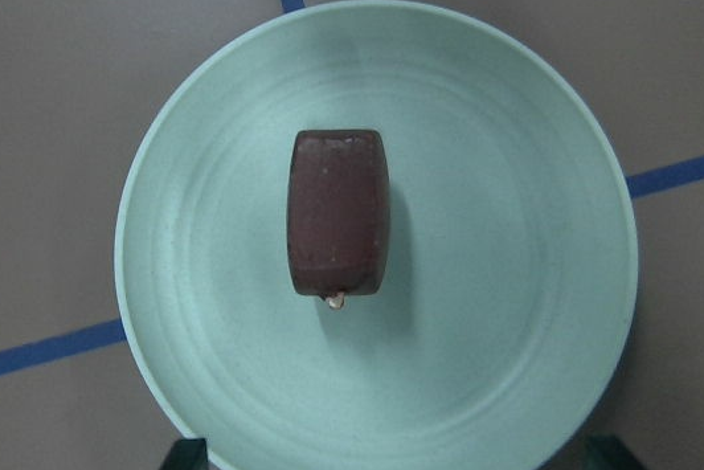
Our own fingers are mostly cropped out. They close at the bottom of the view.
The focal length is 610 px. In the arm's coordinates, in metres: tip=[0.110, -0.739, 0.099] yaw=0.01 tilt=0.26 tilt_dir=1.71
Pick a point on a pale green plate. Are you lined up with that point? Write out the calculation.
Pale green plate: pixel (406, 404)
Spot straight below the gripper: (383, 408)
Offset right in the image ≈ 0.010 m
Offset up in the image ≈ 0.002 m
Image right, in the arm's axes = (cos(yaw), sin(yaw)) = (cos(0.01), sin(0.01)) = (1.000, 0.010)
Image up, in the arm's axes = (-sin(yaw), cos(yaw)) = (-0.010, 1.000)
Move = offset right × image right + offset up × image up = 0.010 × (1.000, 0.010) + 0.002 × (-0.010, 1.000) = (0.010, 0.002) m
New position = tip + move = (0.110, -0.739) + (0.010, 0.002) = (0.120, -0.737) m
Length of the move = √(0.010² + 0.002²) = 0.010 m
Lined up (within 0.02 m)? 0.010 < 0.02, so yes
